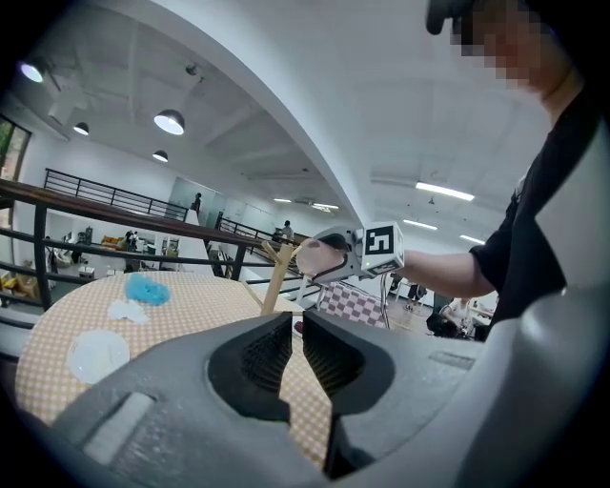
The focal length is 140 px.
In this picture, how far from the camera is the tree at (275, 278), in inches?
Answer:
Approx. 9.8 inches.
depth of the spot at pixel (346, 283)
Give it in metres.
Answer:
Approx. 1.661 metres.
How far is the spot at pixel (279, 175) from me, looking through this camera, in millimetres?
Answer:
Approx. 5588 millimetres.
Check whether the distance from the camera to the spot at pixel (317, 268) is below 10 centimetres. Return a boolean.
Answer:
False
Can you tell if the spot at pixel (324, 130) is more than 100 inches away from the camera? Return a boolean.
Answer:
False
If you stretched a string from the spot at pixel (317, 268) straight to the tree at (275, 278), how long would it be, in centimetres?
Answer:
Approx. 9.7 centimetres.
